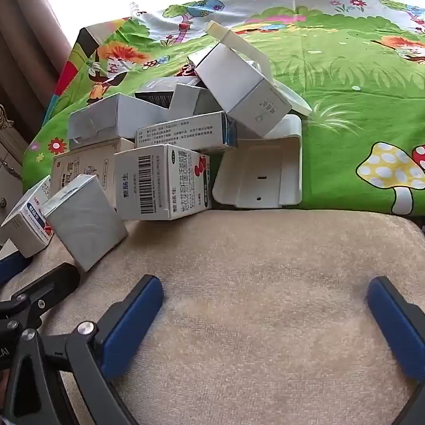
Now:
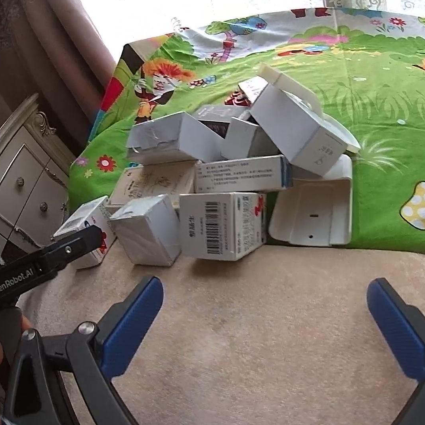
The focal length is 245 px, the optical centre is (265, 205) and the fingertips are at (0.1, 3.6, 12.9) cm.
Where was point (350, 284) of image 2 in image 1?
[301, 243]
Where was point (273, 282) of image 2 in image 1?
[213, 245]
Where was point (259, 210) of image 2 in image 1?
[201, 171]
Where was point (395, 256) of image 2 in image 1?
[353, 215]
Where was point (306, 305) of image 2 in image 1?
[250, 267]
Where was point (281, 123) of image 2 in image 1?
[225, 80]
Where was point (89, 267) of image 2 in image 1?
[38, 252]
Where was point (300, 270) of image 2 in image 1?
[244, 230]
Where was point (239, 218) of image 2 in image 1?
[174, 172]
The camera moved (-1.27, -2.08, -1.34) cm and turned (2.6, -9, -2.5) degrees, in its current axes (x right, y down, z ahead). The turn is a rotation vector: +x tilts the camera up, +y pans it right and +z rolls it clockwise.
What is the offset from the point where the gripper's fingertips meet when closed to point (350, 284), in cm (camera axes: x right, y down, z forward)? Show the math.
Same point in image 1: (301, 243)
Lens distortion: too large to triangulate
Depth ~ 12.8 cm
Right of the camera ~ 4.8 cm
Down from the camera ~ 4.5 cm
Offset = (right, down, depth) - fingertips = (4.8, 4.5, 12.8) - (0.1, 3.6, 12.9) = (4.7, 0.9, -0.1) cm
Between the fingers? maybe
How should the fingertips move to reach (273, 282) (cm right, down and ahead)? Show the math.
Same point in image 1: (213, 245)
Lens distortion: too large to triangulate
Depth ~ 13.4 cm
Right of the camera ~ 0.5 cm
Down from the camera ~ 4.4 cm
Offset = (right, down, depth) - fingertips = (0.5, 4.4, 13.4) - (0.1, 3.6, 12.9) = (0.4, 0.8, 0.5) cm
Between the fingers? yes
